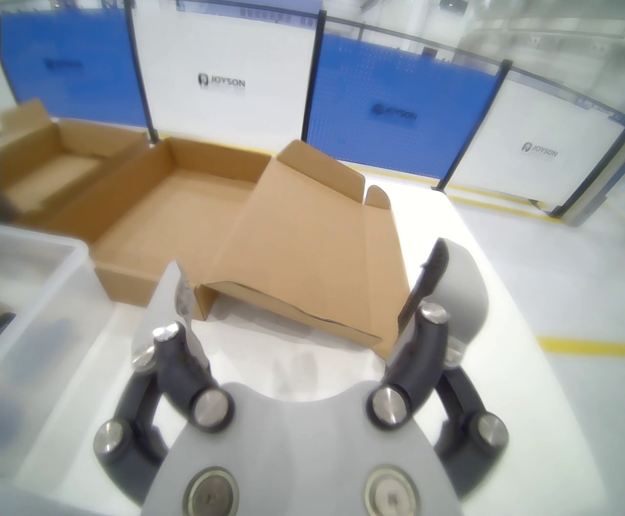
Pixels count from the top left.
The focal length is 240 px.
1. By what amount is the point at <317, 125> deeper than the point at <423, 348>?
Close to 2.09 meters.
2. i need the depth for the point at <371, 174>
The point at <371, 174> sits about 2.50 meters away.
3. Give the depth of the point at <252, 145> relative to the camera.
Estimated at 2.36 meters.
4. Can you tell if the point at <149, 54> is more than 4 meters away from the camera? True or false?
false
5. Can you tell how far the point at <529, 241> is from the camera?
The camera is 2.20 meters from the point at <529, 241>.
